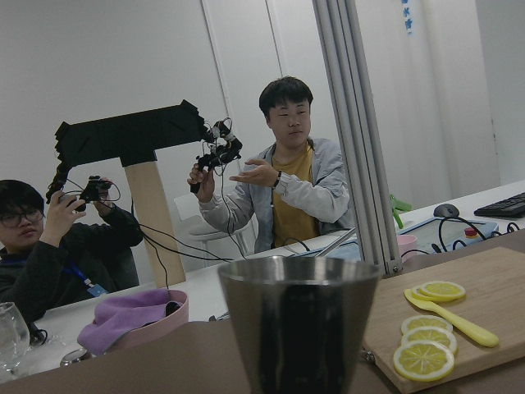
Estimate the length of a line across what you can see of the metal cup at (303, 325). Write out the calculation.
True span ~ 7.4 cm
Edges: (233, 325), (365, 325)
Span in pixels = 365 - 233 = 132 px
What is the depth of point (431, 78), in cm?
250.8
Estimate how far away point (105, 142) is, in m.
1.13
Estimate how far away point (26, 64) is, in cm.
221.5
